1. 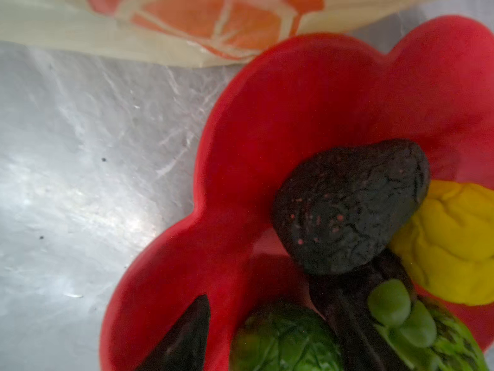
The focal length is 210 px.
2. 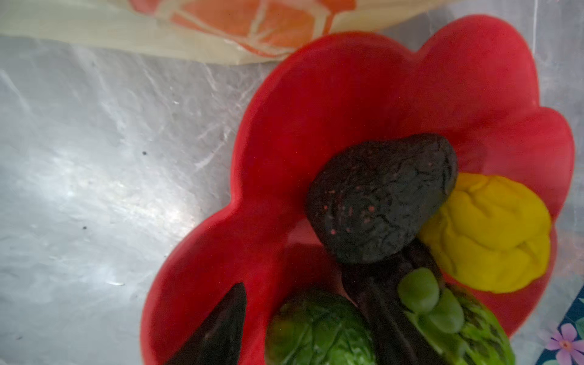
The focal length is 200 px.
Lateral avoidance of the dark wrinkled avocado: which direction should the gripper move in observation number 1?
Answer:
left
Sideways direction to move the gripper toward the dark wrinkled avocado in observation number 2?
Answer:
right
